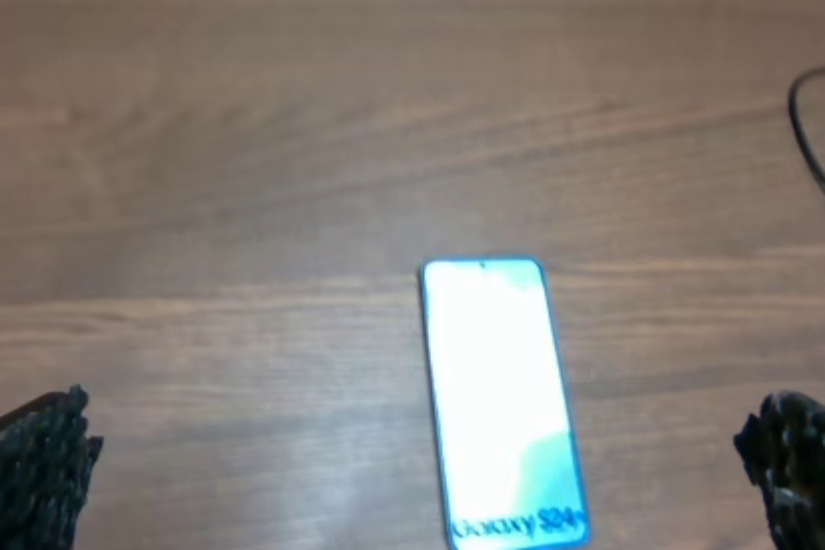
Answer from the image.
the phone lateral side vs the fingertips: right
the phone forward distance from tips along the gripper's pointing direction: 19.7 cm
